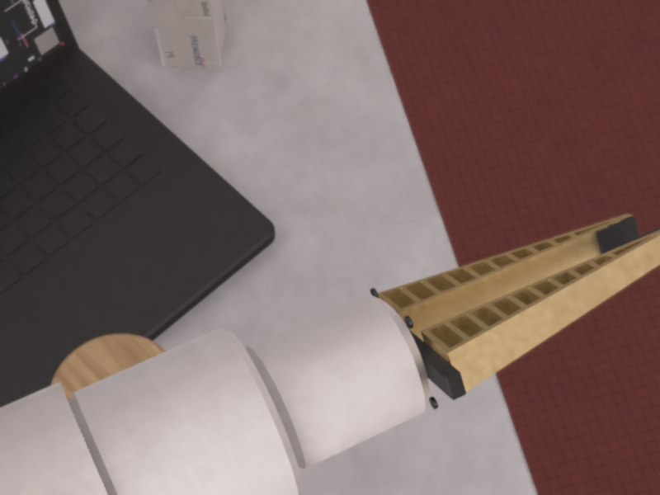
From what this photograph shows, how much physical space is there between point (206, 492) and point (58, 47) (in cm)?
51.1

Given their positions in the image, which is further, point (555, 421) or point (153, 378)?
point (555, 421)

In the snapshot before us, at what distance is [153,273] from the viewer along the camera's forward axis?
795mm

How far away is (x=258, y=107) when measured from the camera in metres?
0.872

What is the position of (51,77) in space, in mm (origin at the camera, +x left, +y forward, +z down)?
(192, 874, -117)

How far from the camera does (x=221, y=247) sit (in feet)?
2.634

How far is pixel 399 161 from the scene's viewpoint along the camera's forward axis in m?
0.847

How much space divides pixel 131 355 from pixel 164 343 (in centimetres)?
13.6

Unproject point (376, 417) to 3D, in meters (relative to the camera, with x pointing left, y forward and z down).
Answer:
(-0.017, 0.467, 0.062)

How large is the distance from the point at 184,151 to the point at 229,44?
0.104 meters

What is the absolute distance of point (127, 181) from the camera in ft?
2.717

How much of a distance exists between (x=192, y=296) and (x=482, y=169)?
89.8 cm

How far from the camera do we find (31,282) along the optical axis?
2.603 feet

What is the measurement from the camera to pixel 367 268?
806mm

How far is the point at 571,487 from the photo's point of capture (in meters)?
1.413

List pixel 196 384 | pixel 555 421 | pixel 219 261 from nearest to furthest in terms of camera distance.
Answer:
1. pixel 196 384
2. pixel 219 261
3. pixel 555 421

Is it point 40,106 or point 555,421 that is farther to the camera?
point 555,421

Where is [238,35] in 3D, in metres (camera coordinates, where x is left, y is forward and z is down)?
(0.066, 0.905, -0.151)

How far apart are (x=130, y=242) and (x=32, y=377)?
10.7 cm

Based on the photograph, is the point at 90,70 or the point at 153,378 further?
the point at 90,70

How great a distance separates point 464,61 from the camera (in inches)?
67.61

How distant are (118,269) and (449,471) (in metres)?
0.241

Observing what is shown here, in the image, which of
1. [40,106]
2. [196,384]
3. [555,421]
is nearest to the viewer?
[196,384]
